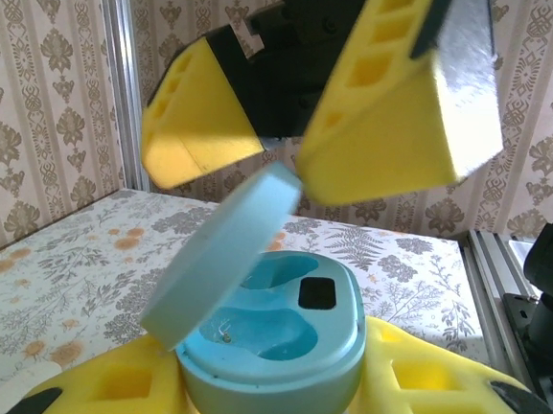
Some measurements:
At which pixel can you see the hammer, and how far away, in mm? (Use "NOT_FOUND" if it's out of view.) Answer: NOT_FOUND
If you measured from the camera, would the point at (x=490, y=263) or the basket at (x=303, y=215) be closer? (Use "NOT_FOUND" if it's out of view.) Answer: NOT_FOUND
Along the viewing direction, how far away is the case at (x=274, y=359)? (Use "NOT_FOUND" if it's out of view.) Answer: Close to 67 millimetres.
